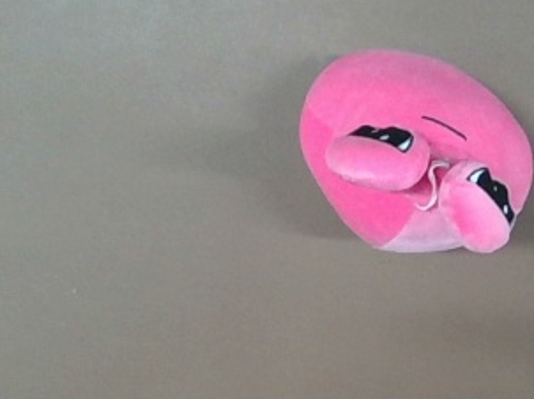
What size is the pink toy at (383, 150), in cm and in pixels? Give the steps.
Real size ≈ 17.0 cm
Opposite edges: (303, 150), (529, 150)
Size in pixels = 529 − 303 = 226 px
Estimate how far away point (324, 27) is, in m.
0.57
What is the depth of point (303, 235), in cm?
62.1
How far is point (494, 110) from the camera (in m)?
0.50
